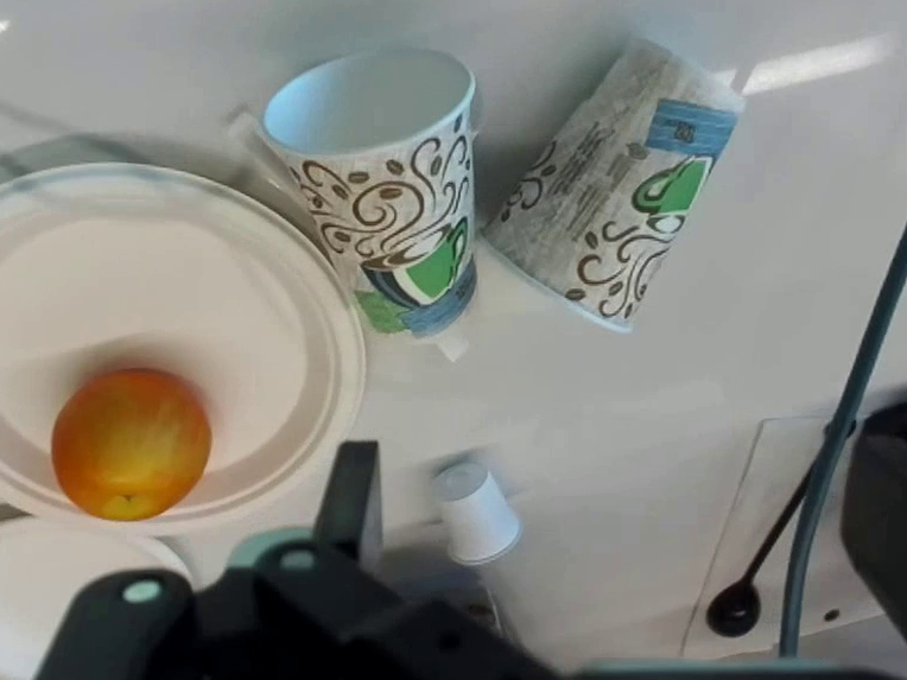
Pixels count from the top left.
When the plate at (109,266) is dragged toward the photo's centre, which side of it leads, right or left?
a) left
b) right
b
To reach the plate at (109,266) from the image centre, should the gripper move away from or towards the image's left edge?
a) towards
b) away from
a
